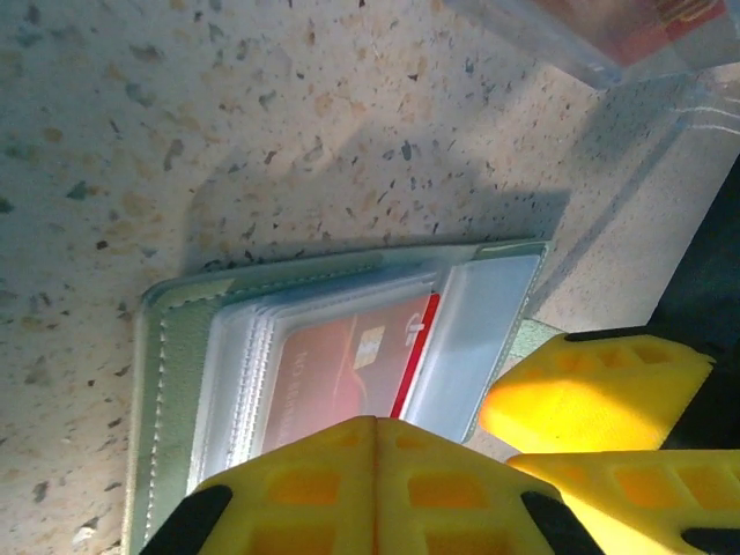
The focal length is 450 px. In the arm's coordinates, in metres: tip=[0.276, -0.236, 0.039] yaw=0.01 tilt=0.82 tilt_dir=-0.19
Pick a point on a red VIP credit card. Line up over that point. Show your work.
Red VIP credit card: at (348, 367)
Where the gripper would land: (323, 397)
Offset right in the image: about 0.008 m
Offset up in the image: about 0.004 m
Image right, in the arm's axes = (cos(yaw), sin(yaw)) = (cos(0.01), sin(0.01)) = (1.000, 0.010)
Image up, in the arm's axes = (-sin(yaw), cos(yaw)) = (-0.010, 1.000)
Move = offset right * image right + offset up * image up = 0.008 * (1.000, 0.010) + 0.004 * (-0.010, 1.000) = (0.008, 0.004) m
Goal = tip + move = (0.276, -0.236) + (0.008, 0.004) = (0.284, -0.232) m
Length of the move = sqrt(0.008^2 + 0.004^2) = 0.009 m
Already lined up (within 0.02 m)? 0.009 < 0.02, so yes
